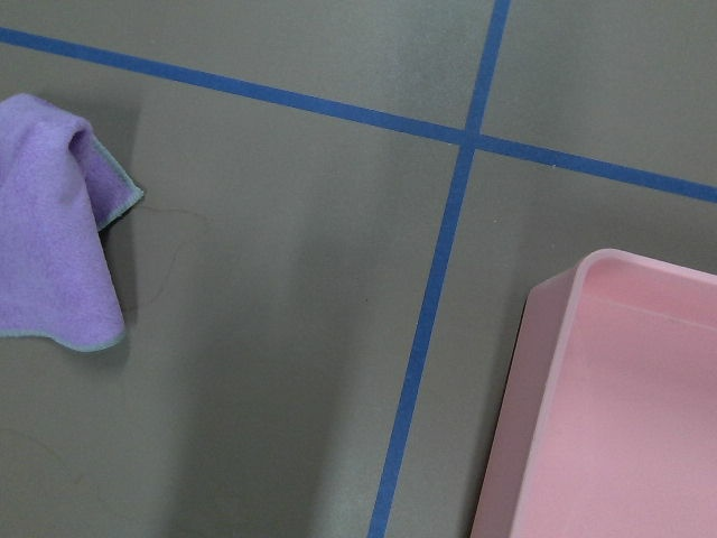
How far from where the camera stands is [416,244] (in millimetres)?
332

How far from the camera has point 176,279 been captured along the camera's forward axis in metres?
0.34

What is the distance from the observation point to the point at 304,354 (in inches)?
12.97

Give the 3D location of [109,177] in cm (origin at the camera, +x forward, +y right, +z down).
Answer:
(33.8, -16.3, -5.9)

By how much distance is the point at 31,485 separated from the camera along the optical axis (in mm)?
330

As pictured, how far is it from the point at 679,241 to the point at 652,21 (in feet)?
0.48

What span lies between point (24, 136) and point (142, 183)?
0.08 meters

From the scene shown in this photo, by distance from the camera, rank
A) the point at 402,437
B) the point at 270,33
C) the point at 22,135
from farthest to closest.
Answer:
the point at 270,33 → the point at 402,437 → the point at 22,135

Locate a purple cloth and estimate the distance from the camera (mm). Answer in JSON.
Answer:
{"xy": [50, 258], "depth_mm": 281}

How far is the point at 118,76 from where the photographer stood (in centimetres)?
34.7

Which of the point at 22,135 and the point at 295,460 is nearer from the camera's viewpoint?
the point at 22,135

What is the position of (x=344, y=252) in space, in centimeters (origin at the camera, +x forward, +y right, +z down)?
(33.3, -1.0, -0.9)

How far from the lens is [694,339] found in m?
0.32

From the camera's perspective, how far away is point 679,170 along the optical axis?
33.0 centimetres

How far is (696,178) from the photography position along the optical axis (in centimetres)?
32.9

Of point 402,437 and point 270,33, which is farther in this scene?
point 270,33

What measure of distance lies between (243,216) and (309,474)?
0.17m

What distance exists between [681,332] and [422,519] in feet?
0.65

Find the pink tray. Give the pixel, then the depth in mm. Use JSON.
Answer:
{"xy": [605, 416], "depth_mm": 317}
